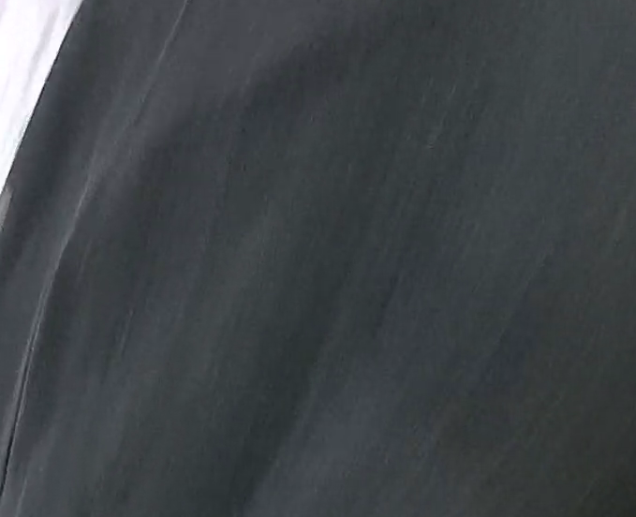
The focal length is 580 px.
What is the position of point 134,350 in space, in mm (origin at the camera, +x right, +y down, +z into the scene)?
(-54, 27, 163)

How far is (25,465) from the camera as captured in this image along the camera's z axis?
0.180 m

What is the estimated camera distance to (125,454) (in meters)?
0.155

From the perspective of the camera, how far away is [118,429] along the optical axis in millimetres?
159

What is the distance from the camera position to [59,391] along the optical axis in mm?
177

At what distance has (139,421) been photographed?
6.09 inches

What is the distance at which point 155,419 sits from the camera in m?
0.152

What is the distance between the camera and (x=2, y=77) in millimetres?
293

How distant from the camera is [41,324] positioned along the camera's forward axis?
0.187m

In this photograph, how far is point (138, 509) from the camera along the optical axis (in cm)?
14.7
